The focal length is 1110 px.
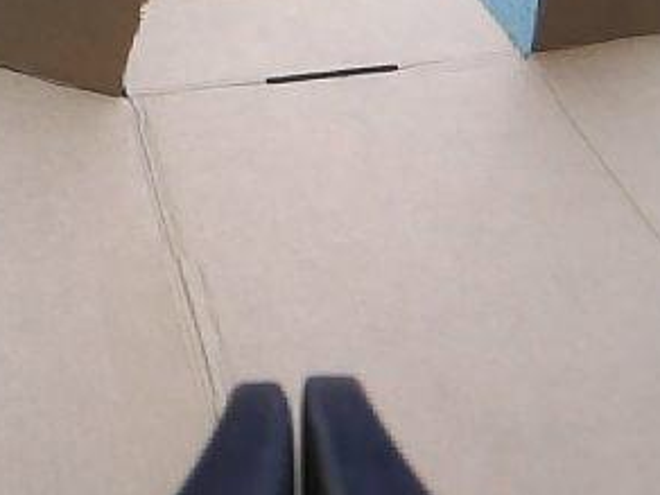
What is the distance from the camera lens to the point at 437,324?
0.381m

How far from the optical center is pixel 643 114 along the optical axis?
479 mm

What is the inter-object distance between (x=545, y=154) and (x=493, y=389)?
128 mm

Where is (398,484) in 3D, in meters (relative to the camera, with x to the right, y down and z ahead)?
(0.006, 0.020, 0.095)

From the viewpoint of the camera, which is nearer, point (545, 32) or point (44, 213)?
point (44, 213)

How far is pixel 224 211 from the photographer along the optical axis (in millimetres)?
415

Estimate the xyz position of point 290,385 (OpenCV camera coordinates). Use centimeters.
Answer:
(-1.3, 4.3, 35.7)

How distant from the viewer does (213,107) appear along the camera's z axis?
0.462 m

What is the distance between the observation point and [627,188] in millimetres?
441

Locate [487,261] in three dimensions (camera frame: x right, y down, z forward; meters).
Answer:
(0.056, 0.005, 0.405)

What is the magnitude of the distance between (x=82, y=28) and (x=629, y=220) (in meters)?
0.231

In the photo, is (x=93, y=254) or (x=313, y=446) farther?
(x=93, y=254)

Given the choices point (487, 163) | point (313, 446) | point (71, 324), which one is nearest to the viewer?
point (313, 446)

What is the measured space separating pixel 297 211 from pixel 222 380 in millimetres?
87

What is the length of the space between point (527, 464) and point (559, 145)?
161 mm

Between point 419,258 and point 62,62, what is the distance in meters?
0.173

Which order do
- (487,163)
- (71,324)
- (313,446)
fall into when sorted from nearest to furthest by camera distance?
(313,446)
(71,324)
(487,163)

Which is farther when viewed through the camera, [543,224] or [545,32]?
[545,32]

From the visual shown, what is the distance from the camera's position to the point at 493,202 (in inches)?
16.91

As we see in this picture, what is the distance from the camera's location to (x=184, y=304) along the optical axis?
1.245 ft

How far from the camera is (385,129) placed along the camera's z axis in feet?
1.504

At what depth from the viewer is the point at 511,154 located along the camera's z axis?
17.83 inches

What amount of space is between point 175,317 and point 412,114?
15.0 centimetres
